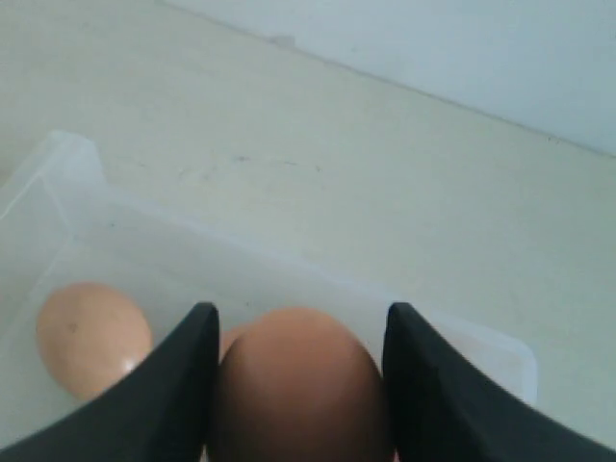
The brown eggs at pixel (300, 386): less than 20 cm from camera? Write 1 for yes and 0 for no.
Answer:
1
